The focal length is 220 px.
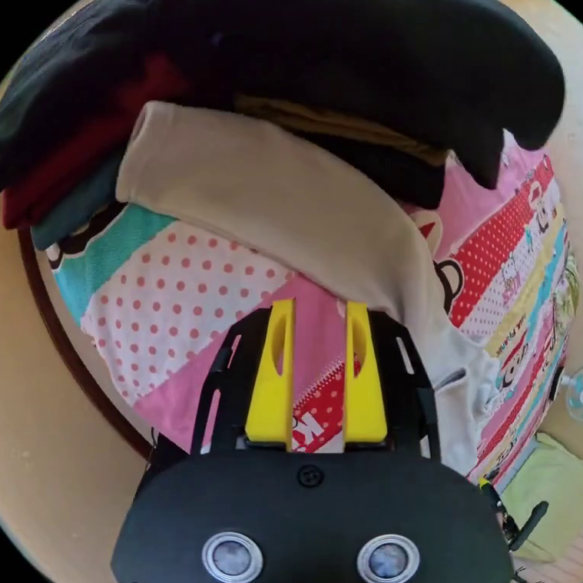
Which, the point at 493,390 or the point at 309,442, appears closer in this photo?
the point at 309,442

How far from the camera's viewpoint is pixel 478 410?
0.27 meters

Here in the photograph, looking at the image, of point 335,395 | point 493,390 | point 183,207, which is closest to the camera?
point 183,207

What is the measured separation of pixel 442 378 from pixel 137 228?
15.50 inches

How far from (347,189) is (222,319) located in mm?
163

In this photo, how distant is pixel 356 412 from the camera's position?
0.06m

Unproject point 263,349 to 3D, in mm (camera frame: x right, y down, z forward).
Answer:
(-12, 24, 89)

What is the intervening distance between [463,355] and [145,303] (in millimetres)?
404

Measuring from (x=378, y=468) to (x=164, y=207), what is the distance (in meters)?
0.21

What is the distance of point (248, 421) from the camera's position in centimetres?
6.3

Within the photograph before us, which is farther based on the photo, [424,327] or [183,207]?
[424,327]

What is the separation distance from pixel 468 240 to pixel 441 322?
145 mm

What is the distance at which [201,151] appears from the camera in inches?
5.41

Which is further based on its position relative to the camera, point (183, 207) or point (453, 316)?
point (453, 316)

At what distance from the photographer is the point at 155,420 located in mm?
189

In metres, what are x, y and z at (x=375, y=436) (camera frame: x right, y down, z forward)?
(0.025, 0.045, 0.054)

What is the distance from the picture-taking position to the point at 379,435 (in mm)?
55

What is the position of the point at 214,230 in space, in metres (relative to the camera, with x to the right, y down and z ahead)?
(-0.066, -0.052, 0.176)

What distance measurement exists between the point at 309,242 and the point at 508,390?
67.7 centimetres

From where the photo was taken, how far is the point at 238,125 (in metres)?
0.14

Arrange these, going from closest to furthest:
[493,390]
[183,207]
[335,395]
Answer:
[183,207], [335,395], [493,390]

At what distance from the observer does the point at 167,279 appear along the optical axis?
0.563ft

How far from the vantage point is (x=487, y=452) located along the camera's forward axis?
366 mm
